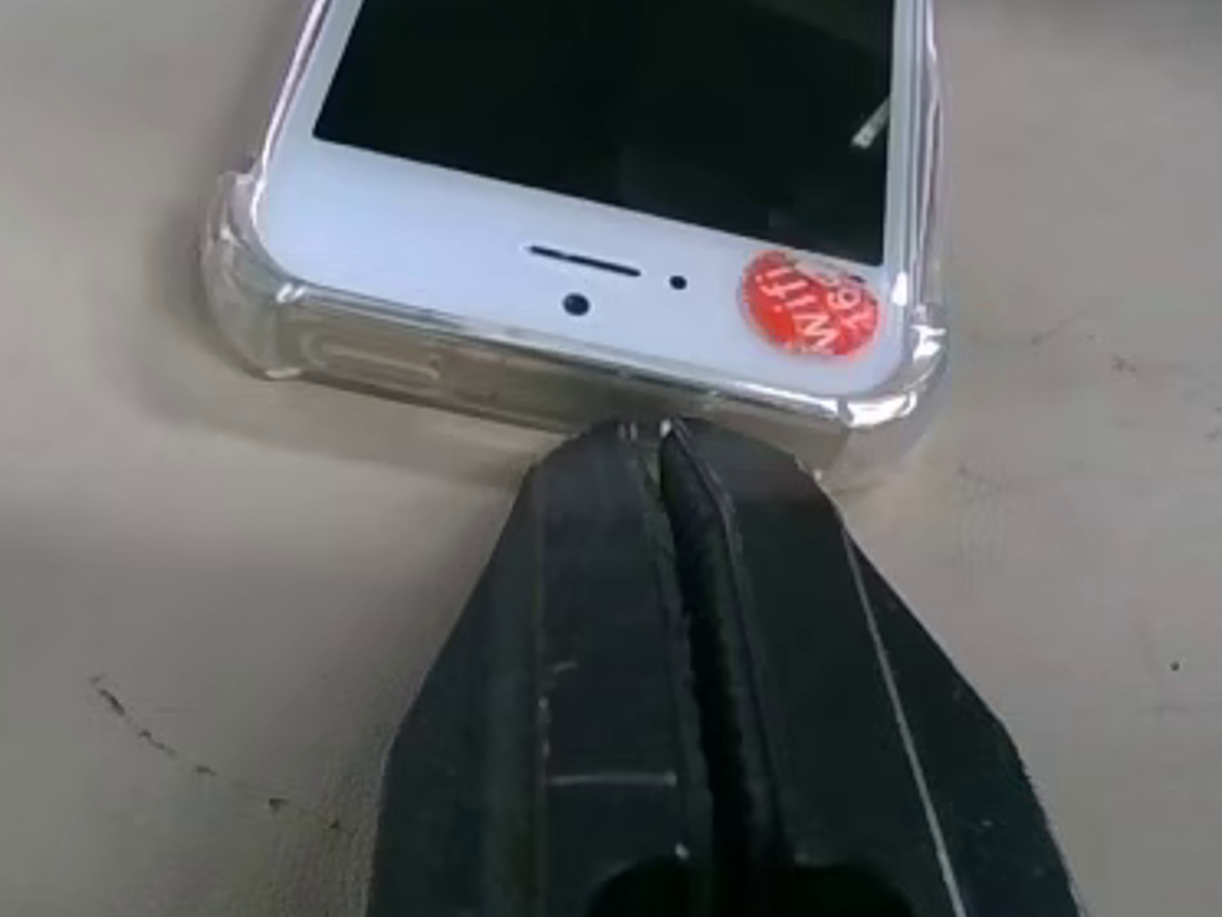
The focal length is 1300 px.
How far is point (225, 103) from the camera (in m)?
0.123
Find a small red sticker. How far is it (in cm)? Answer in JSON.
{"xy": [813, 307], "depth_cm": 10.8}
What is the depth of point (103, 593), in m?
0.094
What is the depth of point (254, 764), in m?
0.089
